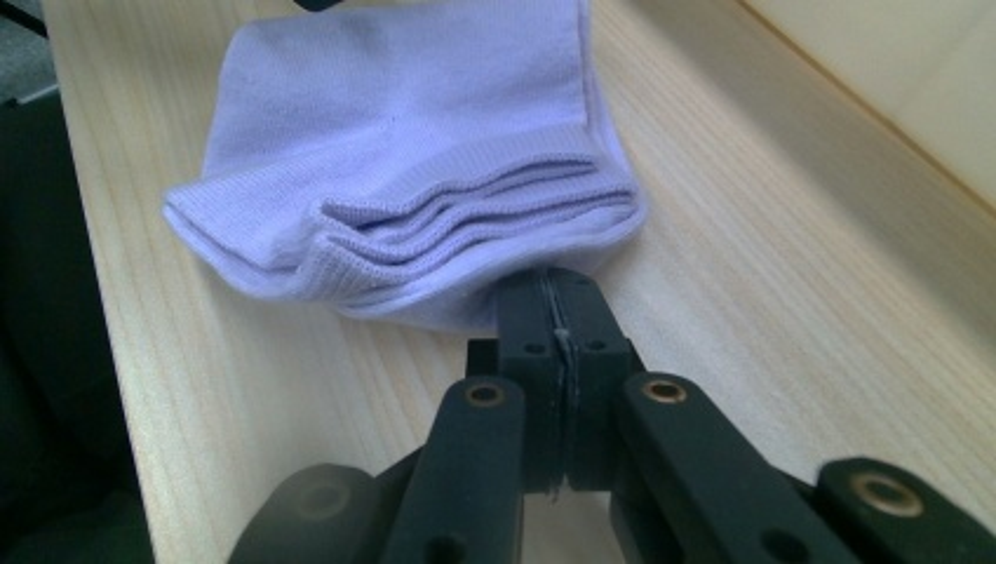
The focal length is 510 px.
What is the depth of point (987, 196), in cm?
11.4
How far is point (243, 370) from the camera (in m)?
0.118
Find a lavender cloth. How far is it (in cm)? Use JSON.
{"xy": [416, 172], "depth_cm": 10.1}
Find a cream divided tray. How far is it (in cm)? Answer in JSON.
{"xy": [907, 50], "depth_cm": 11.2}
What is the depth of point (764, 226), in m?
0.121
